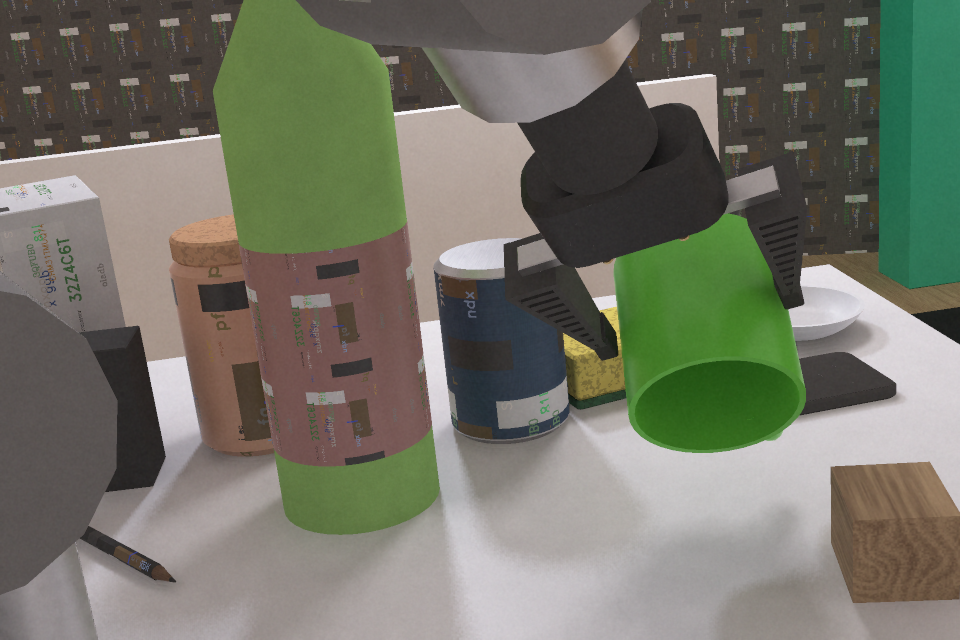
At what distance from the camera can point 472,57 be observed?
0.400 meters

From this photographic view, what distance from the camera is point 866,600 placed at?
526 mm

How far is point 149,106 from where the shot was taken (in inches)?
151.81

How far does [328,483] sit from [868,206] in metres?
3.227

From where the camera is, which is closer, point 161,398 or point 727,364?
point 727,364

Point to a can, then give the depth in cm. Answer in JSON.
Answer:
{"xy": [496, 351], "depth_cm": 69.7}

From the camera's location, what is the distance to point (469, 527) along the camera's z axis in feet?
2.057

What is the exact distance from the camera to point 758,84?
3.511 m

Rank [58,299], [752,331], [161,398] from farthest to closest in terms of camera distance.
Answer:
[161,398] → [58,299] → [752,331]

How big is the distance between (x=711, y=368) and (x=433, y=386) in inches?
10.06

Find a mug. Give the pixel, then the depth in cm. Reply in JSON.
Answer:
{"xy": [704, 322], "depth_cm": 53.8}

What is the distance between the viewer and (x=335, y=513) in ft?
2.066

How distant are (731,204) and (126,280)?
2.784 feet

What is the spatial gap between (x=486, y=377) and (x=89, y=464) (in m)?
0.359

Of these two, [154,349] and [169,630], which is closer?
[169,630]

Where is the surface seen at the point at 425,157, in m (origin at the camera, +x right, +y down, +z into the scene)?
(-0.055, -0.165, 1.219)

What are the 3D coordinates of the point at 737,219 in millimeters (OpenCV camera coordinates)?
(124, -48, 578)

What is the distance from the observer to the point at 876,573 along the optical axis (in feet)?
1.710

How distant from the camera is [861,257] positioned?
140.97 inches
